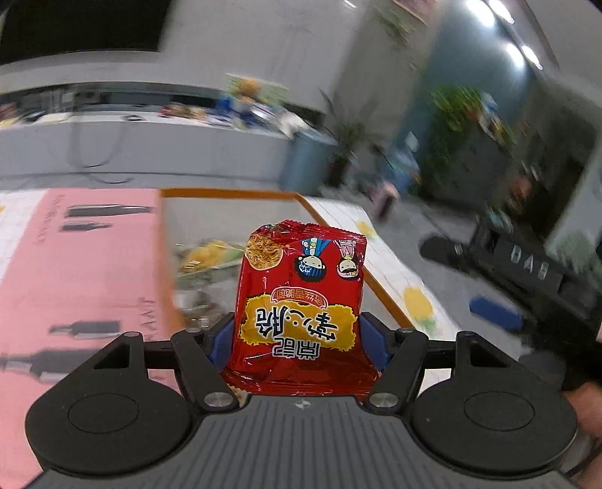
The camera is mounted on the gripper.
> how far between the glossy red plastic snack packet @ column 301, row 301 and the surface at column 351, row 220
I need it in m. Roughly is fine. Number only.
0.6
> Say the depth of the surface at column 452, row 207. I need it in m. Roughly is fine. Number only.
2.8
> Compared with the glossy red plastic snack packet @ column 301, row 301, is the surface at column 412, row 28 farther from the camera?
Yes.
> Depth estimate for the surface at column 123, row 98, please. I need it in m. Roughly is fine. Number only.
1.2
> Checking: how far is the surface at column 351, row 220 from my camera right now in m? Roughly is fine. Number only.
0.7
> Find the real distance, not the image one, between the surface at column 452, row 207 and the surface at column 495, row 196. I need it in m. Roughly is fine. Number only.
1.3
